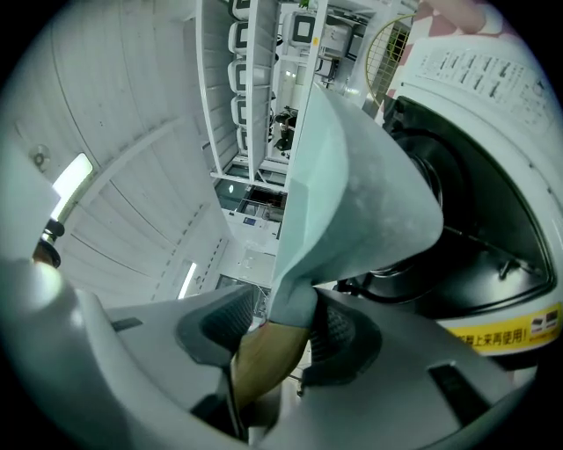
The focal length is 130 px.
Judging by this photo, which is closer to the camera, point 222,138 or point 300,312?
point 300,312

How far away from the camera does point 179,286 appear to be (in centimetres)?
236.0

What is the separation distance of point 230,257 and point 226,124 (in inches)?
155.83

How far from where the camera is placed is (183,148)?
1.694 metres

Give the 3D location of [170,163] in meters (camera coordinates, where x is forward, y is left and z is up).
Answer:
(1.591, 1.700, 0.930)

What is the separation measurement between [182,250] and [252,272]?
2352 millimetres

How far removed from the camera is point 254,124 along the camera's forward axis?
40.36 inches

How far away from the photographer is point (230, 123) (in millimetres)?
1274

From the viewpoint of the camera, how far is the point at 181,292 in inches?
85.86

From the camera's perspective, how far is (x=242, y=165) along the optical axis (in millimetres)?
5798

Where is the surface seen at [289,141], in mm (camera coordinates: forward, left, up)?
(1960, -147, 1343)

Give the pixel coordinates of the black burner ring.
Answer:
[428,169]

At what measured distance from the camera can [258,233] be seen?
4.711 m

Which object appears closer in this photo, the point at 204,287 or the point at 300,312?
the point at 300,312

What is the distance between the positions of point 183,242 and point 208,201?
3.595ft

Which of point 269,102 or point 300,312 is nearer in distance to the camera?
point 300,312

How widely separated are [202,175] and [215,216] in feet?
4.286

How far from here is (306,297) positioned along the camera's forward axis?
0.069m
